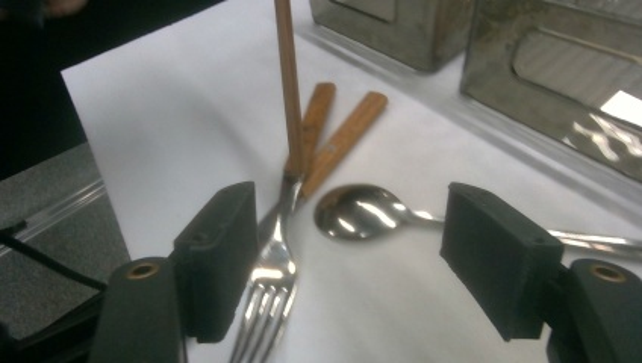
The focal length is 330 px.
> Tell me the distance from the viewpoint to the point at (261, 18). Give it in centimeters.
35.3 centimeters
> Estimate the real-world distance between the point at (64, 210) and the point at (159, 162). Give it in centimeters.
113.5 centimeters
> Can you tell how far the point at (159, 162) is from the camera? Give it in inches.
9.5 inches
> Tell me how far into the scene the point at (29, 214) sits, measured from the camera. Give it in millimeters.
1101 millimeters
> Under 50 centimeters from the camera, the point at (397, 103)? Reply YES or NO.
YES
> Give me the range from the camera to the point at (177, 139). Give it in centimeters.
25.5 centimeters
